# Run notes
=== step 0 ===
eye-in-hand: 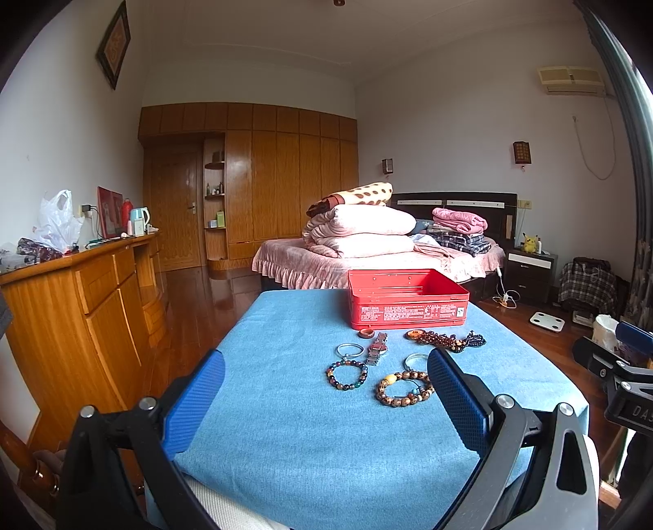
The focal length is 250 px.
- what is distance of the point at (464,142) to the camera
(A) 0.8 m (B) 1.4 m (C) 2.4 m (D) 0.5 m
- C
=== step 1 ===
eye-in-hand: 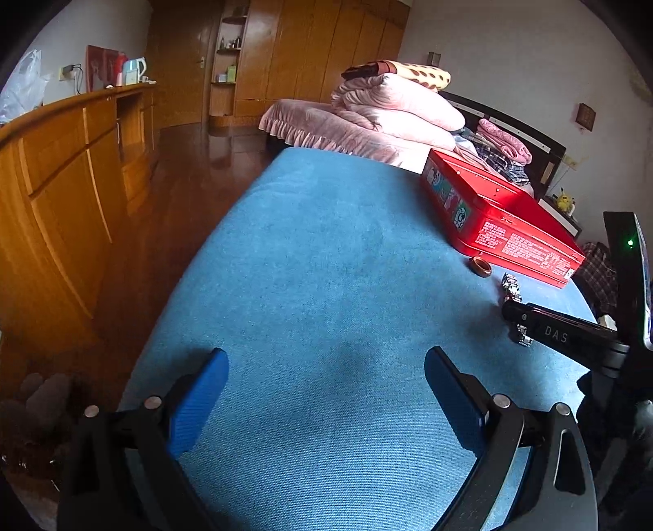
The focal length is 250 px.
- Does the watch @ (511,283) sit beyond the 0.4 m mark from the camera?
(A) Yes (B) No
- B
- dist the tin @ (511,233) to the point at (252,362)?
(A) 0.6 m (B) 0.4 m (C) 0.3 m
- C
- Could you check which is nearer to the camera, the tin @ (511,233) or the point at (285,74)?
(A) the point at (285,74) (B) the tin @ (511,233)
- B
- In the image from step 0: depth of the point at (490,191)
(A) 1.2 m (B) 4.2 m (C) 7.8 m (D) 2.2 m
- D
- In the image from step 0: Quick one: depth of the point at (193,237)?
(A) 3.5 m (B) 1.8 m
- A
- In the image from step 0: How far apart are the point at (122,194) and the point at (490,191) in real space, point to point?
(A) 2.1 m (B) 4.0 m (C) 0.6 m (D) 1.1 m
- B
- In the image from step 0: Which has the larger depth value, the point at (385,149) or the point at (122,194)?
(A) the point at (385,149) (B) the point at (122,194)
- A
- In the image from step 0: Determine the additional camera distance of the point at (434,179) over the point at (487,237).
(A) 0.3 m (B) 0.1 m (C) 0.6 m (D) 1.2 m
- C
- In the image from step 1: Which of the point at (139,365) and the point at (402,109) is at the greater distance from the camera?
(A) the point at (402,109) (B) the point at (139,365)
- A
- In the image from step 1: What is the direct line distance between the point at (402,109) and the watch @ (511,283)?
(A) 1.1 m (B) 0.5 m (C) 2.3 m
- A
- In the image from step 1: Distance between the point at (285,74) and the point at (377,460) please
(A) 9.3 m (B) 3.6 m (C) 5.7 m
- B
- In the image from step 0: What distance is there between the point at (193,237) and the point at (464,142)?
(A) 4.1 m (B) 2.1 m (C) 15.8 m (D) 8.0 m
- A
